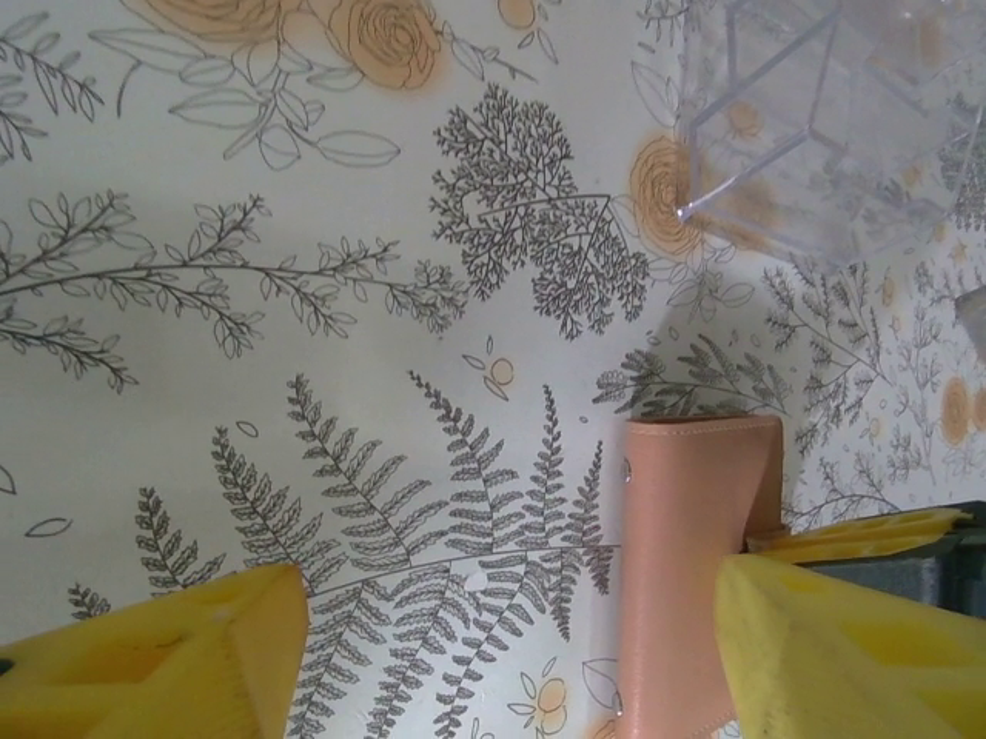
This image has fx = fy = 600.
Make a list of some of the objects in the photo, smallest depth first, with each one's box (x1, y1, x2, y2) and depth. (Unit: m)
pink leather wallet: [616, 416, 783, 739], 0.187 m
clear plastic container: [679, 0, 986, 269], 0.309 m

